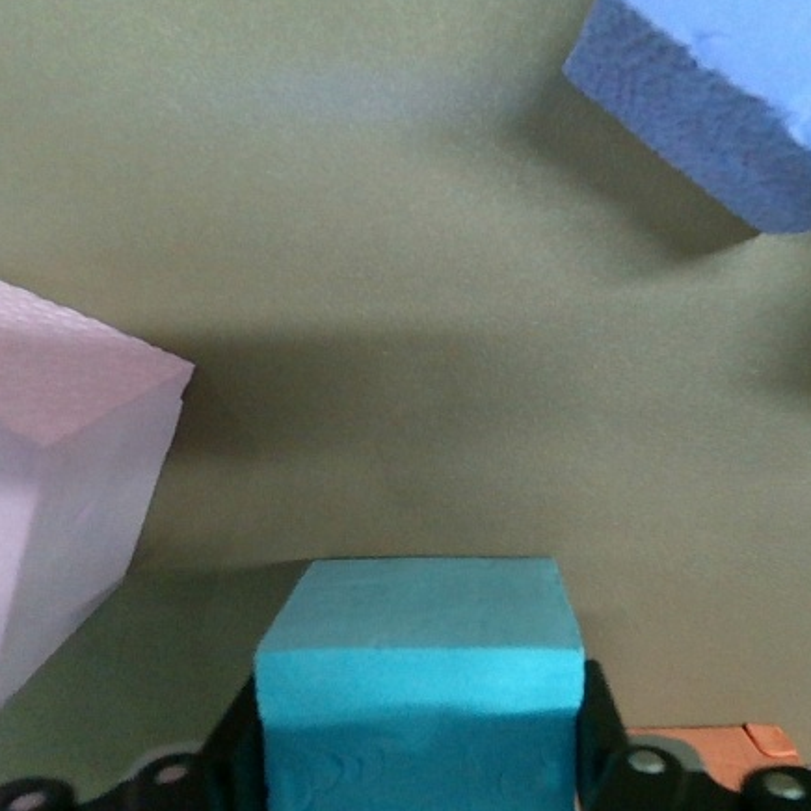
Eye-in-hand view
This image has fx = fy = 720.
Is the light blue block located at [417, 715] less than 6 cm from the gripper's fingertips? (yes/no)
yes
